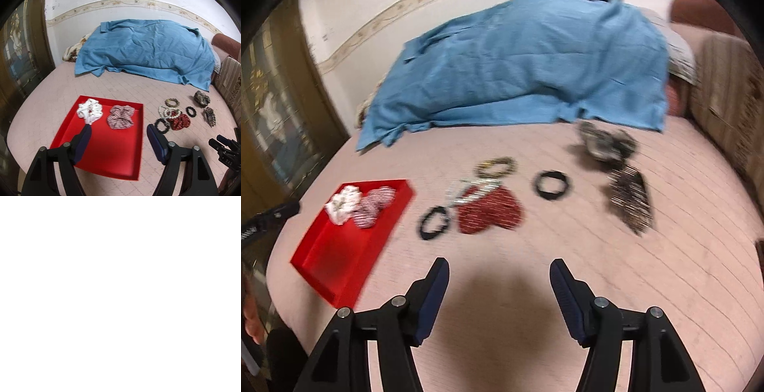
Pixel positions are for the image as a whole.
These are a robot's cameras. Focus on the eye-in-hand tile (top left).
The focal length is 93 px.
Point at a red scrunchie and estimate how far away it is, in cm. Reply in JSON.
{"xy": [180, 122], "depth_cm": 25.7}
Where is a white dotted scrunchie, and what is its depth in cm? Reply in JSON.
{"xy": [90, 111], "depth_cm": 28.5}
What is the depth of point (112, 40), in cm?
52.5
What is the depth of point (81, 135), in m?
0.085
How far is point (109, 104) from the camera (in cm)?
32.6
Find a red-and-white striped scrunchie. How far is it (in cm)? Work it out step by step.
Pixel: (120, 119)
Endpoints: (107, 117), (131, 117)
Size in the image = 131 - 107 = 24 px
Physical size: about 7.0 cm
Distance from the camera = focal length * physical size / size in the image = 93 * 7.0 / 24 = 27.1 cm
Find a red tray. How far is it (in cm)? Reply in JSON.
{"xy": [105, 147], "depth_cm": 22.4}
